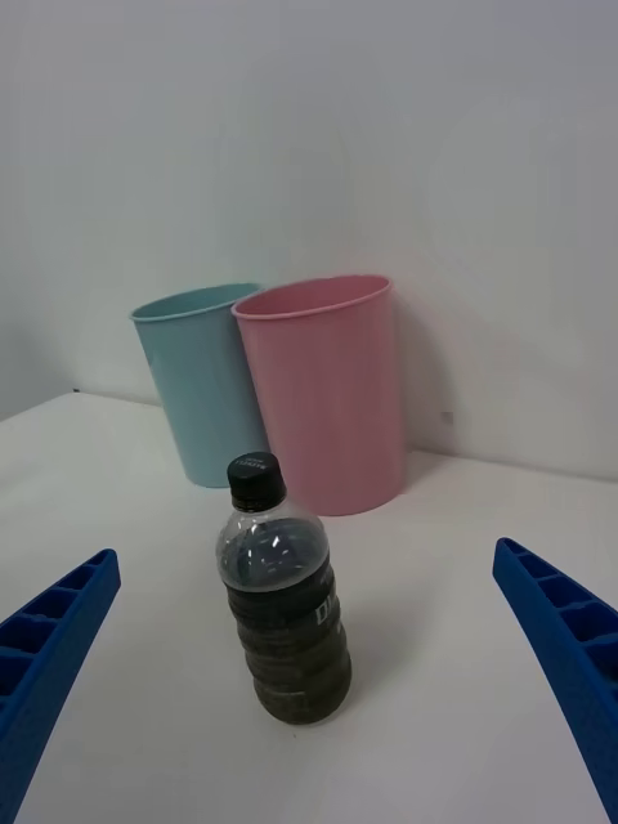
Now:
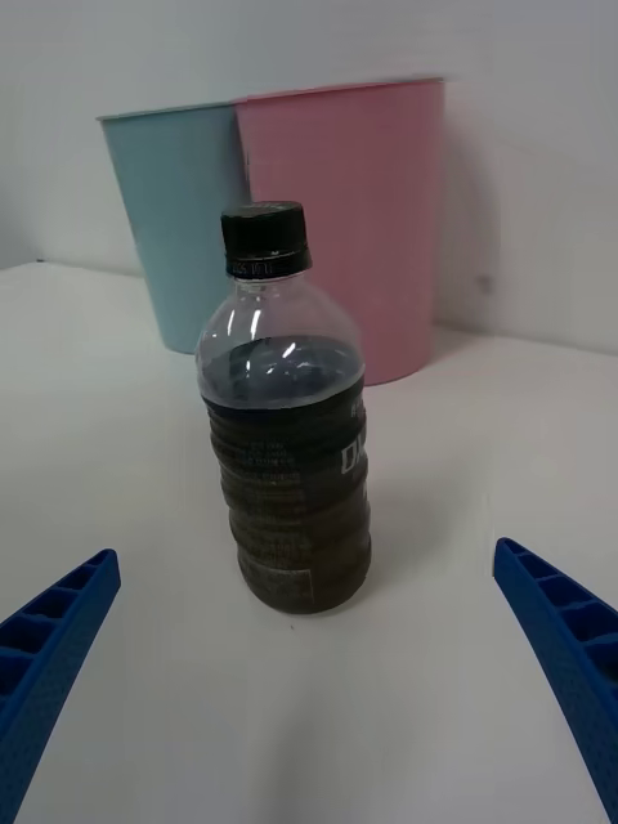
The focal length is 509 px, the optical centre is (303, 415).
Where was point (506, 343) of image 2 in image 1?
[470, 465]
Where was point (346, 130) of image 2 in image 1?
[318, 337]
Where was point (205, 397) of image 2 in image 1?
[223, 580]
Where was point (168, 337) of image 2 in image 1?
[190, 473]
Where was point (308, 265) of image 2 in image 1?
[284, 494]
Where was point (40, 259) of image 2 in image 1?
[76, 389]
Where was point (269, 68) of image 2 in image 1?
[262, 258]
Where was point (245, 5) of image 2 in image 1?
[240, 216]
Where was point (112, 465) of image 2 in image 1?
[152, 598]
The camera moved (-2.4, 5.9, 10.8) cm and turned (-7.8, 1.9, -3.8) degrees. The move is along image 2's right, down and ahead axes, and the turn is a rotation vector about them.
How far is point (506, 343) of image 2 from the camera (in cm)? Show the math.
Match in image 1: (470, 465)
Lens distortion: small
Without the rotation = (470, 465) rotated by (7.8, -1.9, 3.8) degrees = (449, 406)
Parallax in y = 406 − 343 = 63 px
Pixels from centre = 406 − 415 = -9 px
Depth = (focal length × move down − pixels from centre × move ahead) / parallax = (509 × 5.9 − (-9) × 10.8) / 63 = (3003.1 − (-97.2)) / 63 = 3100.3 / 63 = 49.2 cm
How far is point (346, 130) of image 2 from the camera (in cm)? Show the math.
Match in image 1: (318, 337)
Lens distortion: small
Without the rotation = (318, 337) rotated by (7.8, -1.9, 3.8) degrees = (309, 265)
Parallax in y = 265 − 130 = 135 px
Pixels from centre = 265 − 415 = -150 px
Depth = (focal length × move down − pixels from centre × move ahead) / parallax = (509 × 5.9 − (-150) × 10.8) / 135 = (3003.1 − (-1620)) / 135 = 4623.1 / 135 = 34.2 cm
